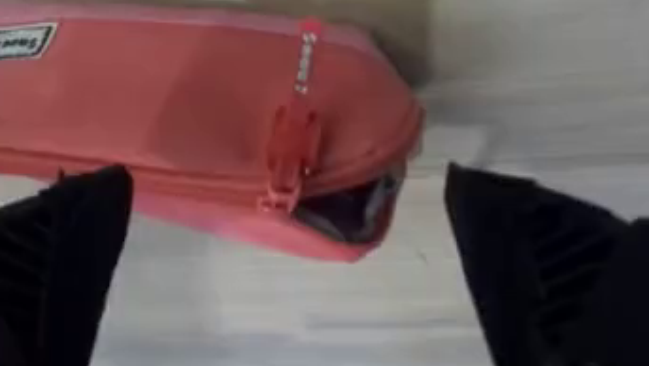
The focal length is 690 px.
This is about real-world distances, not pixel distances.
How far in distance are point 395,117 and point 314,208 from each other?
0.045m

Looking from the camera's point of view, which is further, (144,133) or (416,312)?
(416,312)

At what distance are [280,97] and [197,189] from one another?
47mm

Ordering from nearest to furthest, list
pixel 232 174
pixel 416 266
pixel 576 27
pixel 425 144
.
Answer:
pixel 232 174 → pixel 576 27 → pixel 425 144 → pixel 416 266

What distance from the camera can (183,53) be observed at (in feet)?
0.910

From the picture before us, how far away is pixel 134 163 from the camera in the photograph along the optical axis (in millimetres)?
253

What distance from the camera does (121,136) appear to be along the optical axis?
10.07 inches

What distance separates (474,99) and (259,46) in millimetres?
101

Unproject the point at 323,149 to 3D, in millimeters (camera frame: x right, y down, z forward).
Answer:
(-1, -12, 250)

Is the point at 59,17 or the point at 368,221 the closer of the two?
the point at 368,221

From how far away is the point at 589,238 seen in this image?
144 mm

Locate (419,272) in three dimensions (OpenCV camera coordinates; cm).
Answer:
(4.8, 4.5, 36.0)

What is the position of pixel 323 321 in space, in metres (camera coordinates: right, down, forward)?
(-0.001, 0.076, 0.385)

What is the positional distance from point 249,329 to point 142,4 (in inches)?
7.49

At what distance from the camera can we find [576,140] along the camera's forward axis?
0.315 meters

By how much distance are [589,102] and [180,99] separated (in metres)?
0.176

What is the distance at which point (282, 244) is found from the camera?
270mm

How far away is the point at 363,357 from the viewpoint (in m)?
0.392

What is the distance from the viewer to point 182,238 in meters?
0.376

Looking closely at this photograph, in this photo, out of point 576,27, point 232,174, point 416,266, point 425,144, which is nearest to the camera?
point 232,174

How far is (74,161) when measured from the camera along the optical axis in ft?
0.832

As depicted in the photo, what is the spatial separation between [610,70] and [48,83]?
234 mm

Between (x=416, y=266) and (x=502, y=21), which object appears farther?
(x=416, y=266)
